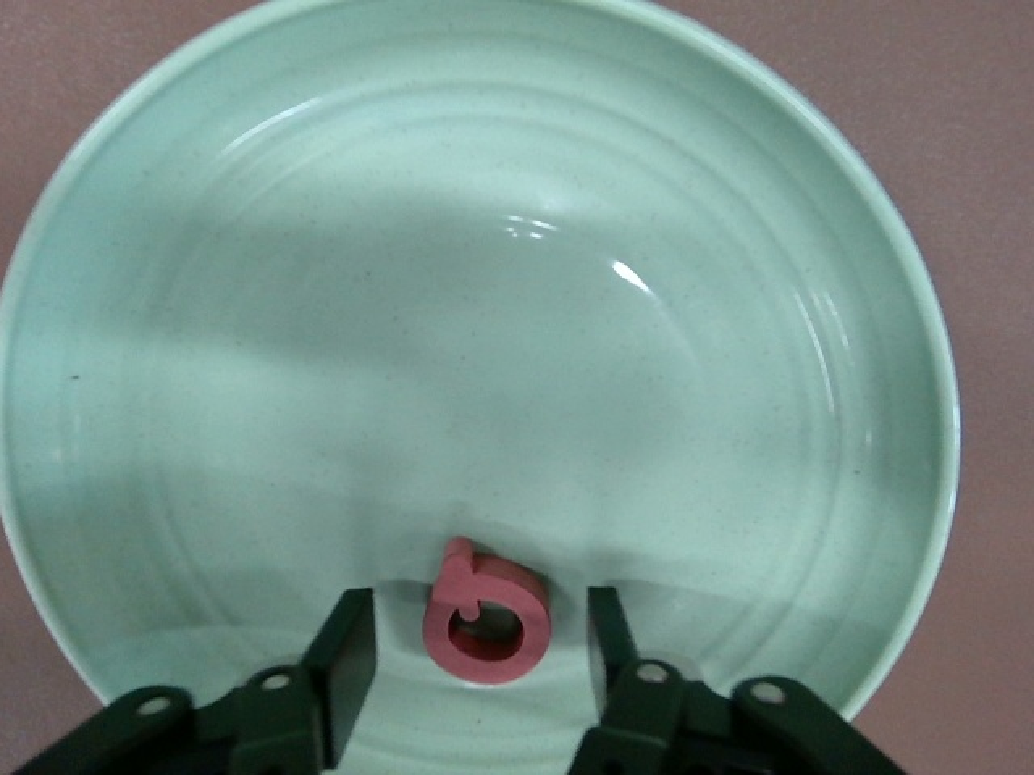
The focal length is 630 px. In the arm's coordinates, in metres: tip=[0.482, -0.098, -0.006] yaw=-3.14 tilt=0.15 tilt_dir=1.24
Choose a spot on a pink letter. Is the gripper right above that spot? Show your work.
Pink letter: pixel (485, 611)
Where the gripper would land: (479, 617)
Error right in the picture ~ 0.002 m
Error up in the picture ~ 0.006 m
Picture right, in the arm's axes = (cos(yaw), sin(yaw)) = (cos(-3.14), sin(-3.14)) = (-1.000, -0.002)
Picture up, in the arm's axes = (-sin(yaw), cos(yaw)) = (0.002, -1.000)
Move = error right * picture right + error up * picture up = 0.002 * (-1.000, -0.002) + 0.006 * (0.002, -1.000) = (-0.002, -0.006) m
New position = tip + move = (0.482, -0.098) + (-0.002, -0.006) = (0.480, -0.104) m
Length of the move = sqrt((-0.002)**2 + (-0.006)**2) = 0.006 m
Lined up (within 0.02 m)? 0.006 < 0.02, so yes
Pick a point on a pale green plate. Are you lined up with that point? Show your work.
Pale green plate: pixel (485, 244)
Where the gripper would land: (479, 617)
Error right in the picture ~ 0.004 m
Error up in the picture ~ 0.095 m
Picture right, in the arm's axes = (cos(yaw), sin(yaw)) = (cos(-3.14), sin(-3.14)) = (-1.000, -0.002)
Picture up, in the arm's axes = (-sin(yaw), cos(yaw)) = (0.002, -1.000)
Move = error right * picture right + error up * picture up = 0.004 * (-1.000, -0.002) + 0.095 * (0.002, -1.000) = (-0.004, -0.095) m
New position = tip + move = (0.482, -0.098) + (-0.004, -0.095) = (0.478, -0.193) m
Length of the move = sqrt((-0.004)**2 + (-0.095)**2) = 0.095 m
Lined up (within 0.02 m)? 0.095 >= 0.02, so no
